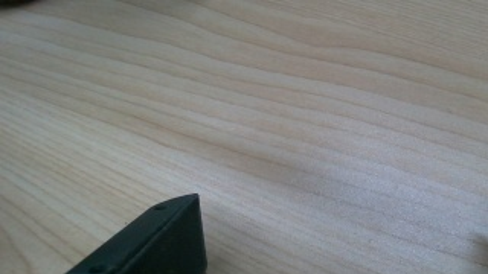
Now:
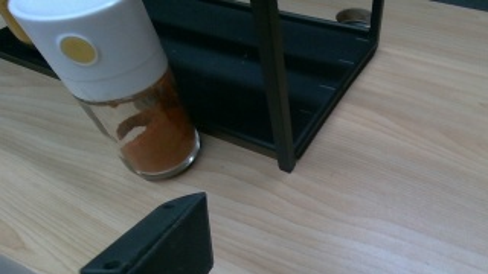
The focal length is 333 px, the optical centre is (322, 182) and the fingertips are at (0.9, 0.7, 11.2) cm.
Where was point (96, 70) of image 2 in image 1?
out of view
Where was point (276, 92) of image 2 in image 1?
out of view
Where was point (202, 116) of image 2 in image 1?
out of view
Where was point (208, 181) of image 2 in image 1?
[78, 8]
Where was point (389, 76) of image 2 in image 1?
out of view
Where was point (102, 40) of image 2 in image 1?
out of view
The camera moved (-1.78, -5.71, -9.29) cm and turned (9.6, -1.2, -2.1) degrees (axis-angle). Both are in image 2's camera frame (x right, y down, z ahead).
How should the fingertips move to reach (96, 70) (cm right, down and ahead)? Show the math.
In image 1: out of view, so can't triangulate
Estimated depth ≈ 17.5 cm
Right of the camera ≈ -12.0 cm
Down from the camera ≈ -6.0 cm
From the fingertips = (right, down, depth) - fingertips = (-12.0, -6.0, 17.5) - (0.9, 0.7, 11.2) = (-12.9, -6.7, 6.3) cm
Between the fingers? no
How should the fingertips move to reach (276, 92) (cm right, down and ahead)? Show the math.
In image 1: out of view, so can't triangulate
Estimated depth ≈ 20.1 cm
Right of the camera = (x - centre x) · depth / focal length = (276 - 322) · 20.1 / 333 = -2.8 cm
Down from the camera = (y - centre y) · depth / focal length = (92 - 182) · 20.1 / 333 = -5.4 cm
From the fingertips = (right, down, depth) - fingertips = (-2.8, -5.4, 20.1) - (0.9, 0.7, 11.2) = (-3.7, -6.1, 8.9) cm
Between the fingers? no
